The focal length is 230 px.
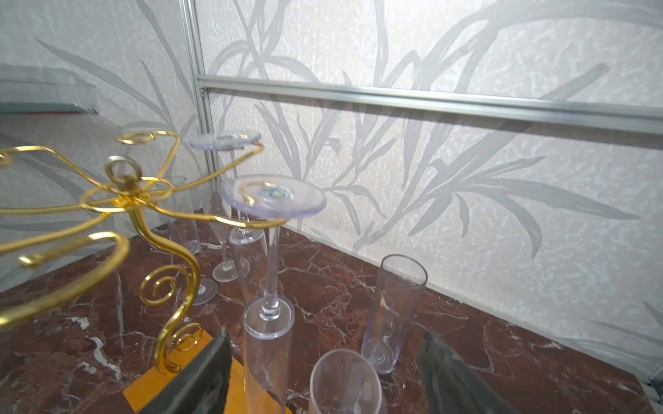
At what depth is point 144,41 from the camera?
634mm

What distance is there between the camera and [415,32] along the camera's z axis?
44.2 centimetres

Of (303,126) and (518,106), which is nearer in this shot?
(518,106)

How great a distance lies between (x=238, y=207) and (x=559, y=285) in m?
0.62

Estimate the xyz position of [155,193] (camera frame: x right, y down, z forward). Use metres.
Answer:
(-0.135, -0.012, 0.189)

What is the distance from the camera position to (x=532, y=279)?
0.48 m

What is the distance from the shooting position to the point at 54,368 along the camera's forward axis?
1.211 feet

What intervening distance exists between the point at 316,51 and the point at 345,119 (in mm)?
163

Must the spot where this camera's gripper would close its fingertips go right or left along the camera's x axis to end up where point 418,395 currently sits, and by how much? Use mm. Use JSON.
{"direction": "right", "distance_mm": 151}

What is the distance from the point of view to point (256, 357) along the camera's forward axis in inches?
7.95

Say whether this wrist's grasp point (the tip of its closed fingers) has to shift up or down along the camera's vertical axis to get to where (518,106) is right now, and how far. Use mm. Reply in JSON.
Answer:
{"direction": "up", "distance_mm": 208}

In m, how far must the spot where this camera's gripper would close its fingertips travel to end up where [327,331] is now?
0.39

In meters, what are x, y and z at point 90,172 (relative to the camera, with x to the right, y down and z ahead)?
(-0.607, -0.089, 0.609)

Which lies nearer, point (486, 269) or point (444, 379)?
point (444, 379)

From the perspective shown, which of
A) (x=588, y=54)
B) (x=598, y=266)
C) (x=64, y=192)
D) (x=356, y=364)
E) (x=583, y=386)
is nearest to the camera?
(x=356, y=364)

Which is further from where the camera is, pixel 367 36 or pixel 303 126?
pixel 303 126

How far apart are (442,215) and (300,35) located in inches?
20.52

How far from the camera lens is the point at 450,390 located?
0.233 ft

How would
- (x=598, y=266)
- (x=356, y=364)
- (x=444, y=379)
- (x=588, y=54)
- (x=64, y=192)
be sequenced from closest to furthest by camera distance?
(x=444, y=379), (x=356, y=364), (x=588, y=54), (x=598, y=266), (x=64, y=192)

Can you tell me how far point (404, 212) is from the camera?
57.6cm

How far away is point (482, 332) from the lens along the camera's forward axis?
1.519 feet

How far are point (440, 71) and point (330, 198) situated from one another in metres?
0.38

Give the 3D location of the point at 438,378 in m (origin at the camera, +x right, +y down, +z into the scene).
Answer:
(0.039, 0.054, 0.078)

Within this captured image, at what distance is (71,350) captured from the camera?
0.40 m

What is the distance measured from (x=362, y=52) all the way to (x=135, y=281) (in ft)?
2.28

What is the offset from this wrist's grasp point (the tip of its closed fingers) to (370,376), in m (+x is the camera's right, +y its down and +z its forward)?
(0.039, 0.075, 0.092)

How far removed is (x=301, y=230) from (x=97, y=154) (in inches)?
22.95
